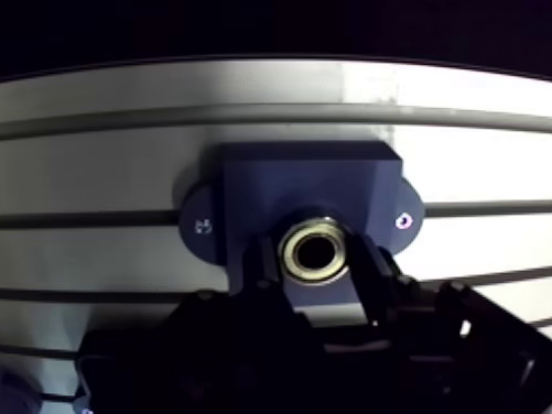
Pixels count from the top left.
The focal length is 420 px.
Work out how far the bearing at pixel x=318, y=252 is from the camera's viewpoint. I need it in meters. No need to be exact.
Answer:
Looks like 0.18 m.
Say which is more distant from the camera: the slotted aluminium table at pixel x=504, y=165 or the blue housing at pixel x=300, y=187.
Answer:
The slotted aluminium table, it's more distant.
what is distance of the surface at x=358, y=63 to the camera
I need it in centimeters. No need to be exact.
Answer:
The surface at x=358, y=63 sits about 17 cm away.
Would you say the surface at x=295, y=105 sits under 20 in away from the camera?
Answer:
yes
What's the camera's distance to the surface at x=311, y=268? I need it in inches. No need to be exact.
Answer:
It's about 7 in away.
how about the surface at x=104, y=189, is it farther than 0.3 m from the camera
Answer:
no
